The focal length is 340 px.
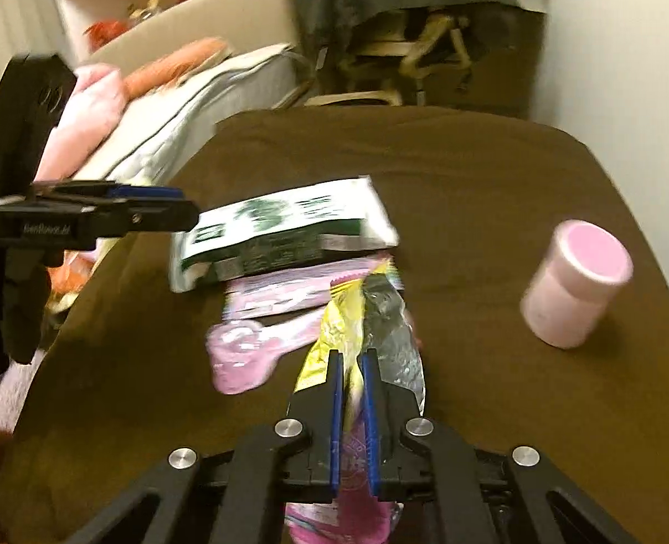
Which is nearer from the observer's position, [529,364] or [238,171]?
[529,364]

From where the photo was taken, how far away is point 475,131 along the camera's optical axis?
36.9cm

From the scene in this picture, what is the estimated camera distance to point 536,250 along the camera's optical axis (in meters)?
0.238

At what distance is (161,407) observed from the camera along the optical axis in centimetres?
18.2

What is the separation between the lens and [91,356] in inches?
8.35

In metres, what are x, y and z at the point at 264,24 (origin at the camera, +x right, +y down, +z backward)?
(-0.280, -0.942, -1.045)

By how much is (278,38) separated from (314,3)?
12.01 inches

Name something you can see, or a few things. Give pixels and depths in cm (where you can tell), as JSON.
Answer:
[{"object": "pink-lidded jar", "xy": [575, 285], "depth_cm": 15.0}, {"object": "yellow chip bag", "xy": [345, 341]}]

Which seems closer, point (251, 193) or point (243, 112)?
point (251, 193)

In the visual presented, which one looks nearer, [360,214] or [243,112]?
[360,214]

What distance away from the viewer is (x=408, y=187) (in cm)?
30.4

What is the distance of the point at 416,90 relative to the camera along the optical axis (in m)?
1.249

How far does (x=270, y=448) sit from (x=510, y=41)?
110.8 centimetres

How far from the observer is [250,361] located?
200mm

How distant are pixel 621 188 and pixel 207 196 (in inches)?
30.29

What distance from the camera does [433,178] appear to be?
1.019ft

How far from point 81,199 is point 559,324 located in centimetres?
27.7

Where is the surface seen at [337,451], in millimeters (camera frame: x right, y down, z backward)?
(0, 42, -73)
